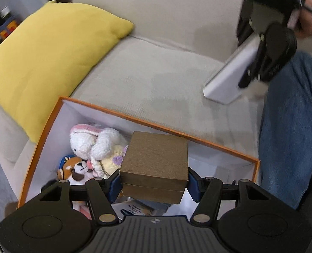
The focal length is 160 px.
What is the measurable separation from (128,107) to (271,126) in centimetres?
28.3

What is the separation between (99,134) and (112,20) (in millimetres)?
369

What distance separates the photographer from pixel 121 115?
0.198 meters

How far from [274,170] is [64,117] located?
1.219 feet

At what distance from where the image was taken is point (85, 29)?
360 mm

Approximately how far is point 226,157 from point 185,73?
0.237 m

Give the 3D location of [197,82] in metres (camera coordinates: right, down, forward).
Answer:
(0.091, -0.097, 0.339)

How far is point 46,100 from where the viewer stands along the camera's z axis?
0.327 metres

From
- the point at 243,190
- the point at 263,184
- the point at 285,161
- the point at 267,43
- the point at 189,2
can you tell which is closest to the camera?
the point at 243,190

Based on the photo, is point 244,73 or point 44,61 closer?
point 244,73

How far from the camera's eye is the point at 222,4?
0.258m

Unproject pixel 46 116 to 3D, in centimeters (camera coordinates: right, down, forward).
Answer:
(-27.3, -2.8, 33.6)

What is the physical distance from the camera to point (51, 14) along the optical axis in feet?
1.131

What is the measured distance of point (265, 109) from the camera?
256 mm

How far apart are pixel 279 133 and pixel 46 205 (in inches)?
11.75

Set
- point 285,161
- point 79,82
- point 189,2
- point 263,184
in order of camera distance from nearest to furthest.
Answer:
1. point 285,161
2. point 263,184
3. point 189,2
4. point 79,82

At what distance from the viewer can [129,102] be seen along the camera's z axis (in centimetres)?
34.0

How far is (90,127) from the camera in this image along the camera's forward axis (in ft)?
0.890

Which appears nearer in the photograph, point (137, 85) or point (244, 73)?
point (244, 73)

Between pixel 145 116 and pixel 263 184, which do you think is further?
pixel 145 116

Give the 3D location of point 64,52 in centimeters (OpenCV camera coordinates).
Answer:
(-23.5, -19.6, 33.8)

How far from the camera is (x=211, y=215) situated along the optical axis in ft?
0.199

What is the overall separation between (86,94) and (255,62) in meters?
0.367
